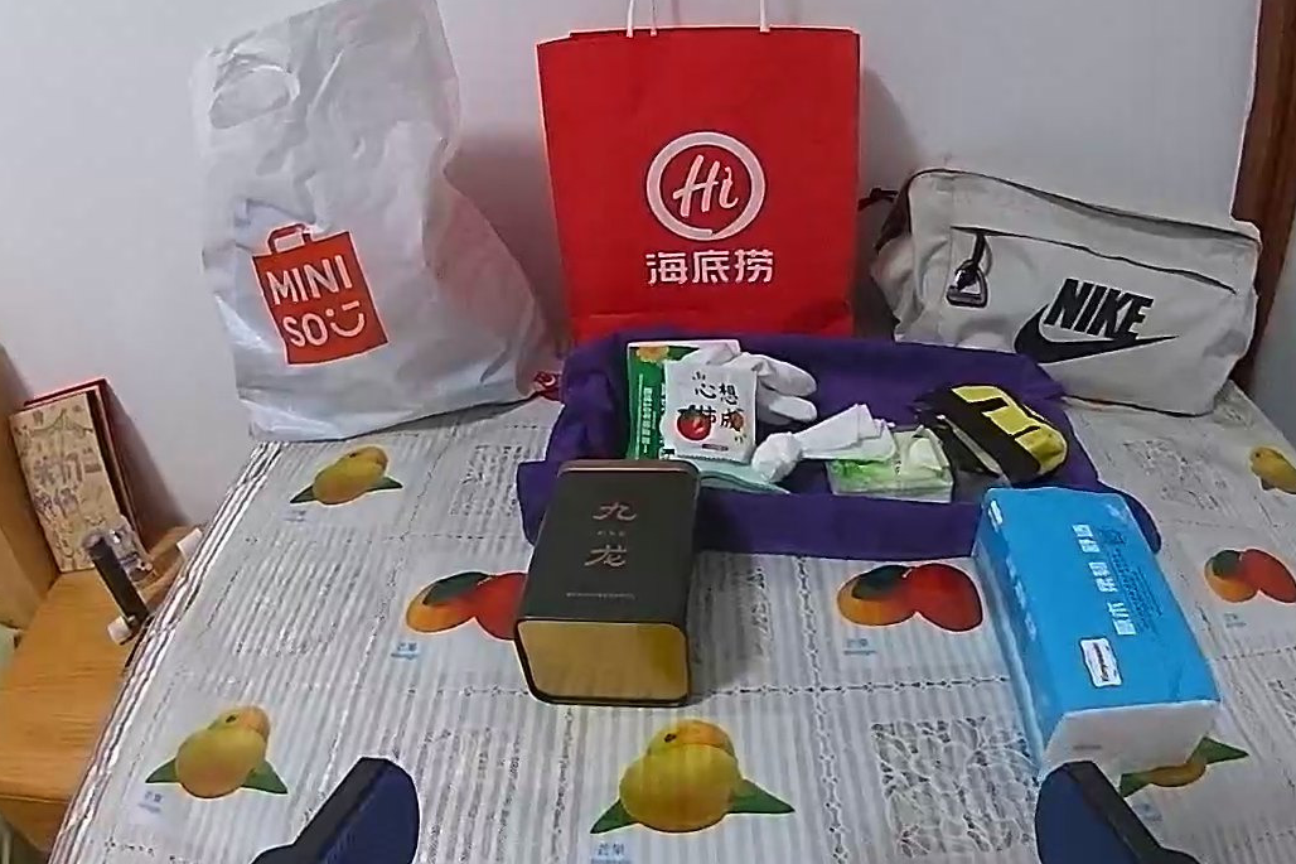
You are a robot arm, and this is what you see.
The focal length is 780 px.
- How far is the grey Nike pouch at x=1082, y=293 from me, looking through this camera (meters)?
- about 0.547 m
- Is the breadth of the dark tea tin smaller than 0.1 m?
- yep
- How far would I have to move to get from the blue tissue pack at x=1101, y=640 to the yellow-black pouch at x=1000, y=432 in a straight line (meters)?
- about 0.193 m
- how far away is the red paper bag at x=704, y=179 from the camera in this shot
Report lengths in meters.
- about 0.514 m
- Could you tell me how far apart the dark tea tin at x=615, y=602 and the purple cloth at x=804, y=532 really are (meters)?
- about 0.144 m
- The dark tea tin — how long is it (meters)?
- about 0.130 m
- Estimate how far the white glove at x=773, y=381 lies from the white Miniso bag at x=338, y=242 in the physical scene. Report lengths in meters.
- about 0.308 m
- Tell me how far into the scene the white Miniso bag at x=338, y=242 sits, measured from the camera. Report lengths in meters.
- about 0.426 m
